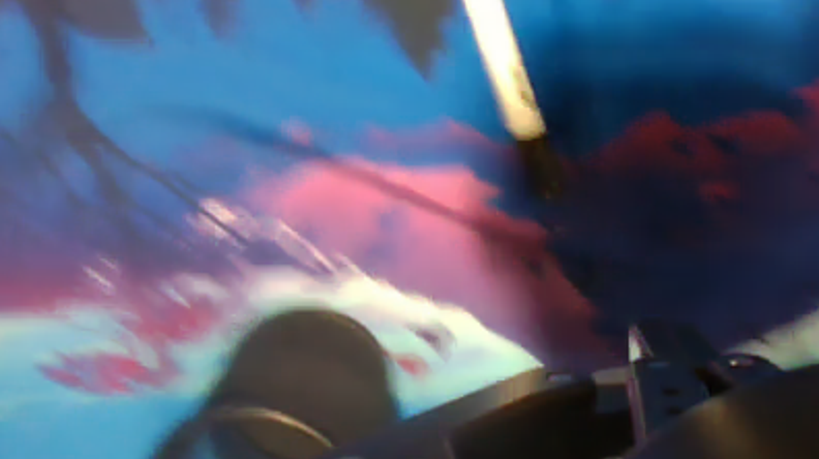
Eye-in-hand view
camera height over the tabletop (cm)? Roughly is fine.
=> 41
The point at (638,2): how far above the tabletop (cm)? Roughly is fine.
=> 0
